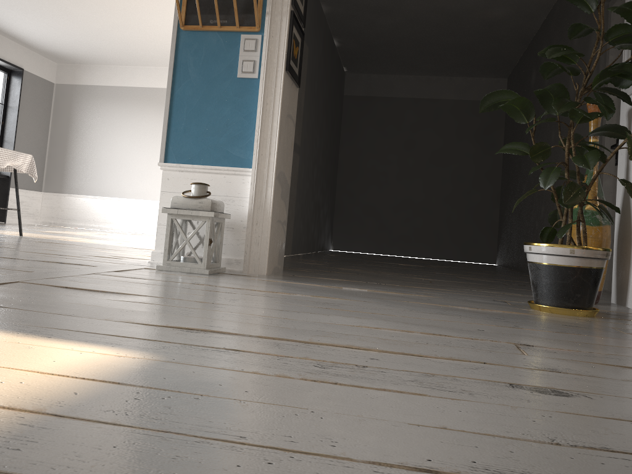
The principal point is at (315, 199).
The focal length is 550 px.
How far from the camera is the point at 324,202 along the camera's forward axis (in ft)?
26.2

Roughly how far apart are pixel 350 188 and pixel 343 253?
67.2 inches

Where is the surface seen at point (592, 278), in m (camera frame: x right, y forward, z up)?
(1.17, 2.30, -0.33)

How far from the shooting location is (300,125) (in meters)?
5.85

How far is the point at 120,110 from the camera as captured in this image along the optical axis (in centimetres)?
987

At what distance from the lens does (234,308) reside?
1.73 m

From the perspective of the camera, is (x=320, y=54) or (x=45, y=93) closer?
(x=320, y=54)

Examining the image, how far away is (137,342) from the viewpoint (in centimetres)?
114

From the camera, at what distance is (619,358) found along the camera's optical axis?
4.61 ft

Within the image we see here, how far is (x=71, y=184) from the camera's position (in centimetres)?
992

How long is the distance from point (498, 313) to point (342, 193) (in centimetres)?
693

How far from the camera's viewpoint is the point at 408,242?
8.88 meters

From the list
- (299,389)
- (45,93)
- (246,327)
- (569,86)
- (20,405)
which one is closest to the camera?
(20,405)

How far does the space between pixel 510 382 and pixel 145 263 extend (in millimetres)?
2509

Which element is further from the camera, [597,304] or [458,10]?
[458,10]

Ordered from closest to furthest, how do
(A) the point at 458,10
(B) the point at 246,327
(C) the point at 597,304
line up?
(B) the point at 246,327, (C) the point at 597,304, (A) the point at 458,10

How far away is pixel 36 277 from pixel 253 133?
1453mm

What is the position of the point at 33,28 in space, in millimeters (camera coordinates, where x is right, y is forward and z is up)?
(-4283, 8265, 2597)

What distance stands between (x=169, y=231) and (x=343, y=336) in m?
1.69

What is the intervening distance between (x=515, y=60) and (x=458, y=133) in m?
1.45

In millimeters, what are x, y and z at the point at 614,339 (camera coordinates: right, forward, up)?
(941, 1722, -442)

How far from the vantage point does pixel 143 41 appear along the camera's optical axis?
334 inches

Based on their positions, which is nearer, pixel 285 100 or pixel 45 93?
pixel 285 100
